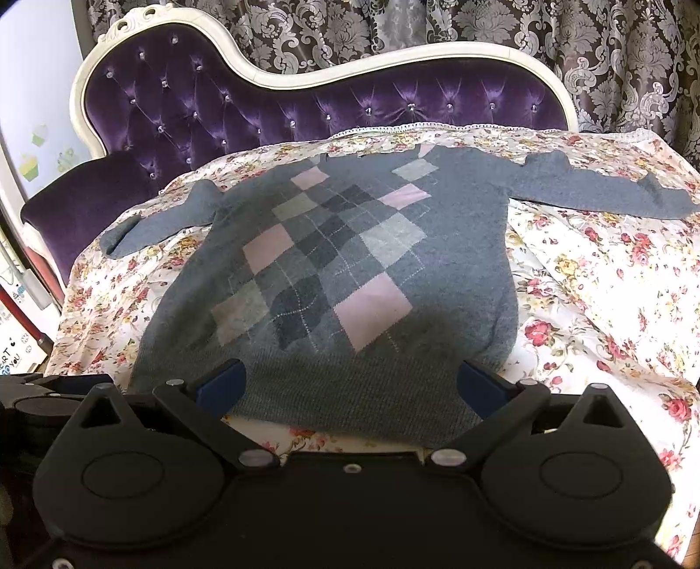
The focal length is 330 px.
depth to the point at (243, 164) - 64.4 cm.
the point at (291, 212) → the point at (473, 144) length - 36.0 cm.
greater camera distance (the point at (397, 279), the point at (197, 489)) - The point at (397, 279).
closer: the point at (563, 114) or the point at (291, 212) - The point at (291, 212).
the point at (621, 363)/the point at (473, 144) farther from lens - The point at (473, 144).
